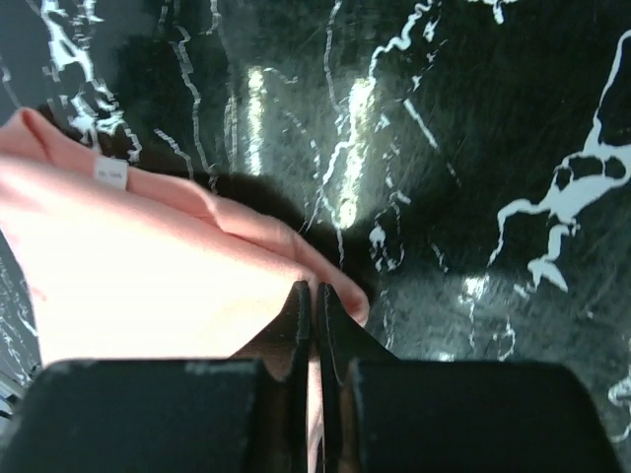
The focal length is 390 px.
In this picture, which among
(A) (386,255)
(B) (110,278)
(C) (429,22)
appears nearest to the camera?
(C) (429,22)

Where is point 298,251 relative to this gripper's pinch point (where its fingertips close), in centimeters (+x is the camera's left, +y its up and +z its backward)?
(0.7, 1.5, -0.6)

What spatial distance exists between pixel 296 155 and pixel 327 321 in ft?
0.233

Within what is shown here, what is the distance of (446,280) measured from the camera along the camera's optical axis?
14.1 centimetres

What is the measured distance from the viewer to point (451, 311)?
5.74 inches

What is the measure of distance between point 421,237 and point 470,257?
0.018 metres

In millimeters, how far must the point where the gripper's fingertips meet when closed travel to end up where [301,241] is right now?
22

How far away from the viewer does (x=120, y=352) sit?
0.789 feet

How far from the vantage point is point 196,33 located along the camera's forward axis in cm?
14.4

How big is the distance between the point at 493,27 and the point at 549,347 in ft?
0.344

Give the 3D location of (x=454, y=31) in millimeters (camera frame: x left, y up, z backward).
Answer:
(-37, 57, -105)

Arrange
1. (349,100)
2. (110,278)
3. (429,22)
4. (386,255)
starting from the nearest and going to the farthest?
(429,22)
(349,100)
(386,255)
(110,278)

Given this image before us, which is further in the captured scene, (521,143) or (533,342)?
(533,342)

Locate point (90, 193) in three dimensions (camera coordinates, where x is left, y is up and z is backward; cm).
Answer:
(10.5, 2.2, -17.5)

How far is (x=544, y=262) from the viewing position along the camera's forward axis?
12.1cm

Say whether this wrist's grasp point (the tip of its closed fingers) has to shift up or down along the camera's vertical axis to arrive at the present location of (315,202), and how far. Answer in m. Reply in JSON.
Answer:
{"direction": "up", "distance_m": 0.034}

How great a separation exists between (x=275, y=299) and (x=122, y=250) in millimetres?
82

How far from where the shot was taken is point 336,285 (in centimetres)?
15.5

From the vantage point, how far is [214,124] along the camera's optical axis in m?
0.159

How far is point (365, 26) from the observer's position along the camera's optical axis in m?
0.115

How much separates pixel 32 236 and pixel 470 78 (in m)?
0.234

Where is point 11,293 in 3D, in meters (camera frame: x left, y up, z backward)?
(0.303, -0.052, -0.375)

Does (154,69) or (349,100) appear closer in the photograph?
(349,100)

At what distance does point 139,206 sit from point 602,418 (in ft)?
0.651

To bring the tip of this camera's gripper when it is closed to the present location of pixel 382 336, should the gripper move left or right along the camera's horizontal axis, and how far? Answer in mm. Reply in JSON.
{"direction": "right", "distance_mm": 29}

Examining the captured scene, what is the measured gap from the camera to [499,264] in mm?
128

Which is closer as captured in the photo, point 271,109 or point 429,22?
point 429,22
